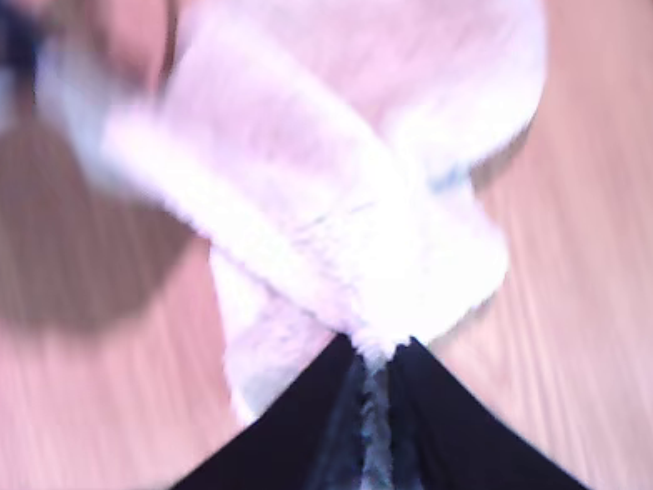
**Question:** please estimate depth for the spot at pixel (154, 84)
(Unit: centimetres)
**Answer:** 26.5 centimetres.

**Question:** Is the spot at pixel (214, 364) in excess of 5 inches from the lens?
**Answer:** Yes.

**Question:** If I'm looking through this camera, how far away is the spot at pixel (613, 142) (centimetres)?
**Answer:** 30.4 centimetres.

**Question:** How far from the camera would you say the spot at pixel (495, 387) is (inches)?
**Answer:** 11.0 inches.

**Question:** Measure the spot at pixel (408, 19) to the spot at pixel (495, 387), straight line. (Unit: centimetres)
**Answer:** 13.9 centimetres.

